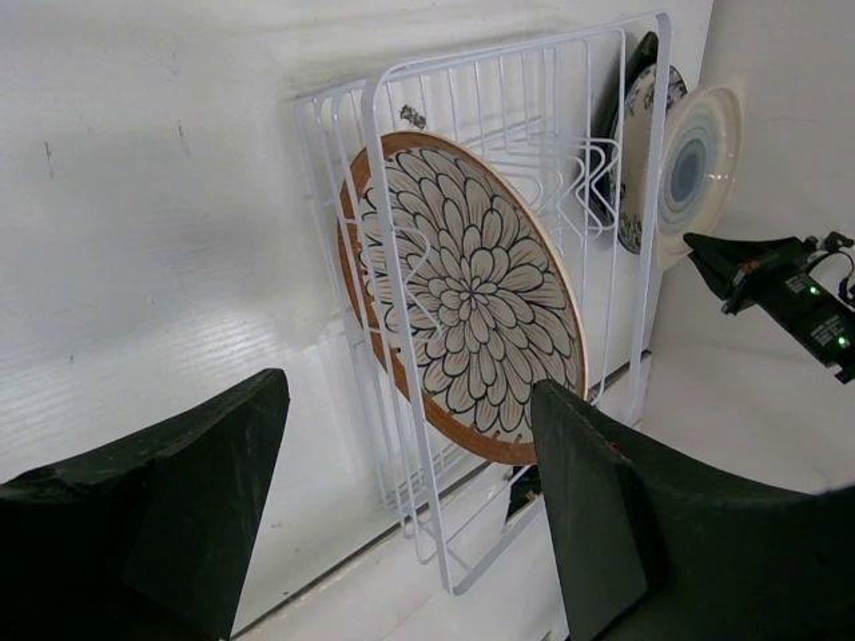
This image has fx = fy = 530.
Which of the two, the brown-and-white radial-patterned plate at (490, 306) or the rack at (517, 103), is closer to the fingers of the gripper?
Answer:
brown-and-white radial-patterned plate
